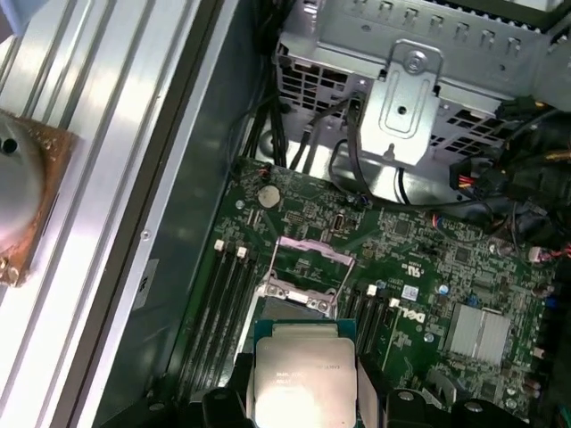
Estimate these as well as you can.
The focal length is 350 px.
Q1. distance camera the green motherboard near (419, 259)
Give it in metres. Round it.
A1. 0.32 meters.

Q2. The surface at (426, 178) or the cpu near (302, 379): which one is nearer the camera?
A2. The cpu near (302, 379), it seems.

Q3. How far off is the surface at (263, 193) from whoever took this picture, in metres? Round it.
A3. Somewhere near 0.32 meters.

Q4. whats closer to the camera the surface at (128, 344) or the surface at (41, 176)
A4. the surface at (128, 344)

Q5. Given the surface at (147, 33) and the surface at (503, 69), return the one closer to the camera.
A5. The surface at (503, 69) is closer.

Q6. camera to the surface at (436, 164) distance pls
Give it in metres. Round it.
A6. I'd estimate 0.34 meters.

